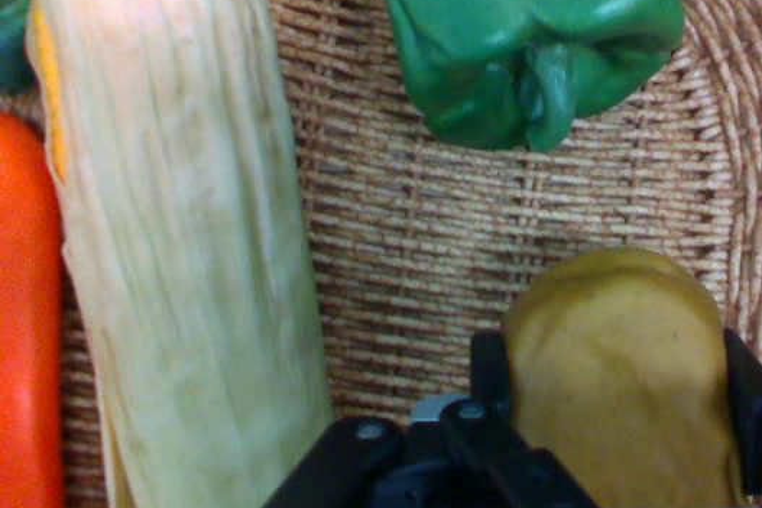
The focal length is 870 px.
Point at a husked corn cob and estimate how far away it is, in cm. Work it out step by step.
Location: (174, 251)
Edges: (73, 285), (307, 244)
Apparent span = √((307 - 73)² + (285 - 244)²) = 238 px
True span ≈ 5.0 cm
Depth = focal length · true span / apparent span = 870 · 5.0 / 238 = 18.3 cm
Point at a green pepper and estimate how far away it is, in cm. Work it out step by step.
Location: (529, 19)
Edges: (396, 41), (678, 41)
Apparent span = 678 - 396 = 282 px
True span ≈ 6.1 cm
Depth = focal length · true span / apparent span = 870 · 6.1 / 282 = 18.8 cm
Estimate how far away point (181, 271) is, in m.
0.18
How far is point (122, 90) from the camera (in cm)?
18.3
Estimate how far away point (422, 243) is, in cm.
23.0
